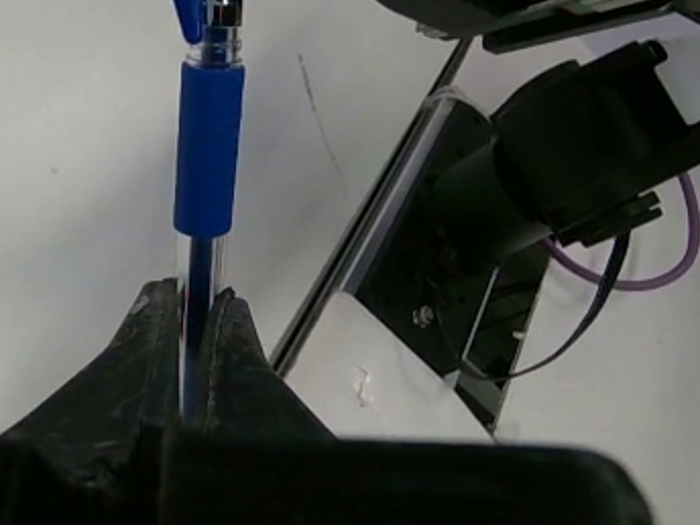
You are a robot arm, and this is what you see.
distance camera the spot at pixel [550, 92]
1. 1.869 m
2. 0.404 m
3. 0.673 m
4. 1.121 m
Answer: 2.
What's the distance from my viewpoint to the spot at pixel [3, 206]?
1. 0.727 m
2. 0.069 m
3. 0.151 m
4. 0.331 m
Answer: 4.
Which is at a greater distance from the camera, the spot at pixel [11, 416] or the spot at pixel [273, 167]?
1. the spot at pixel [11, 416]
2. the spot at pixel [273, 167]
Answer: 2.
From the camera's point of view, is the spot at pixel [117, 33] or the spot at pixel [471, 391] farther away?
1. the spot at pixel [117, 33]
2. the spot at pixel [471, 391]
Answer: 2.
